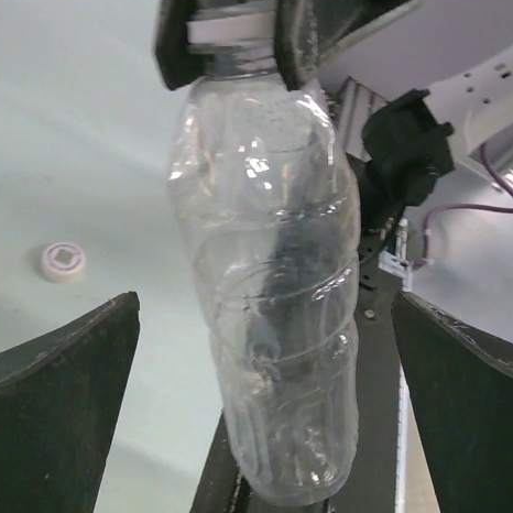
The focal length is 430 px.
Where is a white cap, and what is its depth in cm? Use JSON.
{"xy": [63, 259], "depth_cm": 32.2}
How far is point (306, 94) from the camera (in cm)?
11.6
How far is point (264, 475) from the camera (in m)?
0.165
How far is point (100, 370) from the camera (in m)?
0.117
